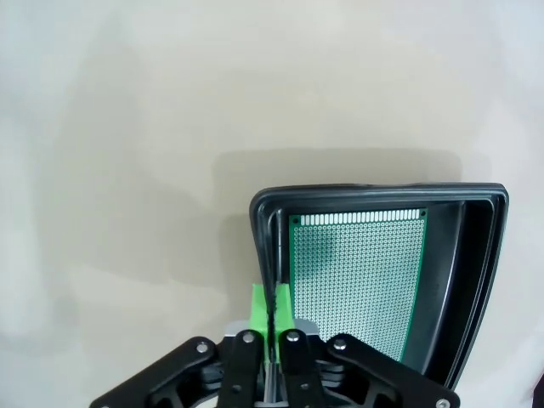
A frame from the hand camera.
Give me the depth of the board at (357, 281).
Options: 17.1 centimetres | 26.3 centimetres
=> 17.1 centimetres
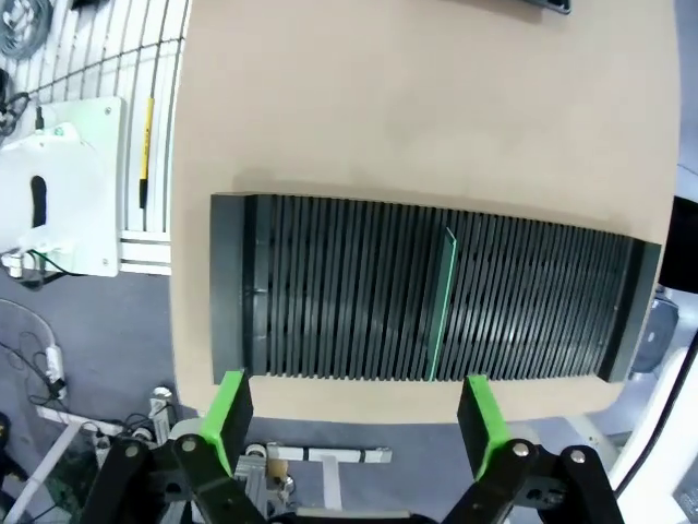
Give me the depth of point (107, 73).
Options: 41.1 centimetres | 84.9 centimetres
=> 41.1 centimetres
